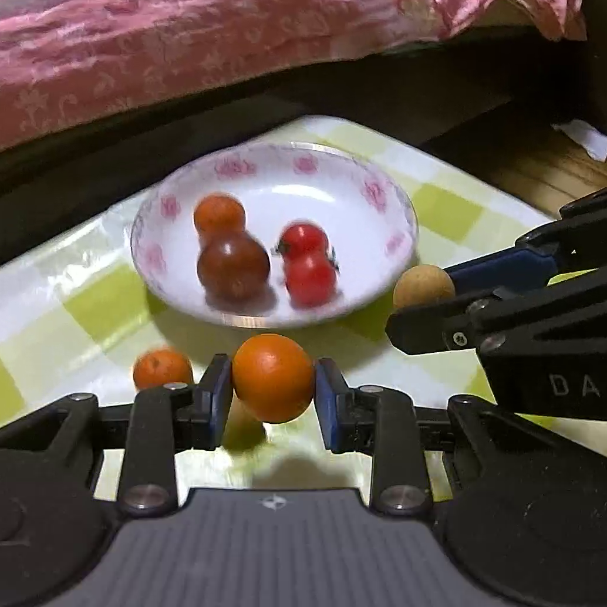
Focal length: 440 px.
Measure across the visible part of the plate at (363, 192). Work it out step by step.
Real size: about 18.1 cm
Edge pixels: (130, 231), (417, 239)
Size in the image = sqrt((417 - 130)^2 + (239 - 231)^2) = 287 px
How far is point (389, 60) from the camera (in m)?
0.493
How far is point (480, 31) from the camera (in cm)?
61.2
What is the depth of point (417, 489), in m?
0.062
